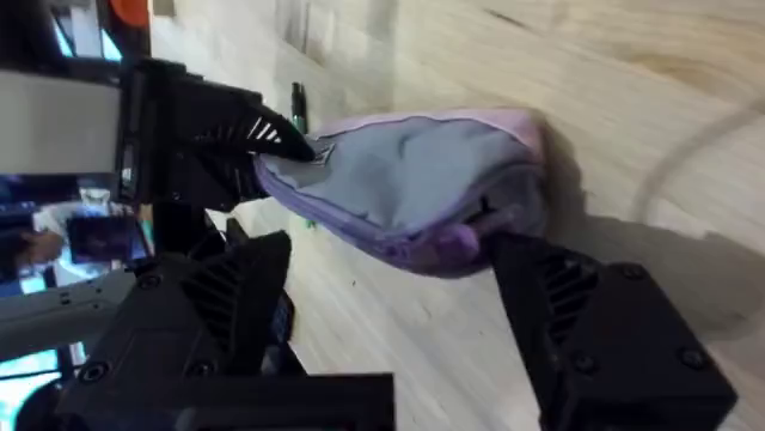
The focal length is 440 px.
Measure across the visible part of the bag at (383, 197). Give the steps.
Actual size ≈ 15.3 cm
Edge pixels: (282, 203), (539, 188)
Size in pixels = √((539 − 282)² + (203 − 188)²) = 257 px
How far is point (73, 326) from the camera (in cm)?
44.2
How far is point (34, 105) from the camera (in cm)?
24.8
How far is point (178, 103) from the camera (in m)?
0.297
